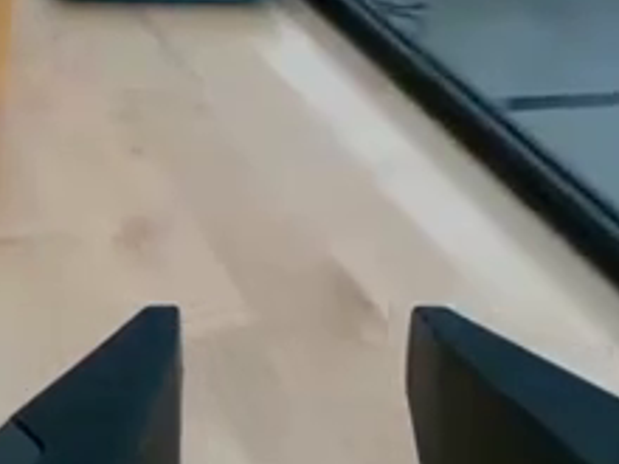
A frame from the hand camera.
> the depth at the spot at (327, 451)?
roughly 28.6 cm
> Does the spot at (369, 291) lie farther from the camera than the spot at (583, 153)?
nope
> Quick one: depth of the spot at (136, 288)?
roughly 32.5 cm
